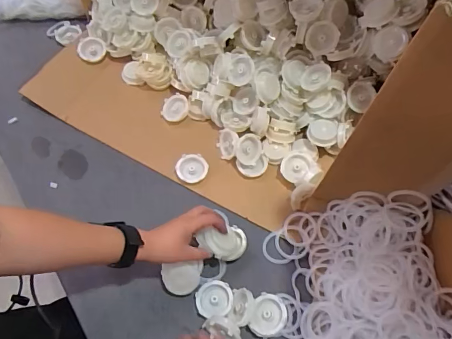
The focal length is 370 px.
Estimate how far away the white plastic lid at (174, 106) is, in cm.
73.3
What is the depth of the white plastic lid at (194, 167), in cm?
68.8
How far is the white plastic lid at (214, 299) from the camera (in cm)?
57.7
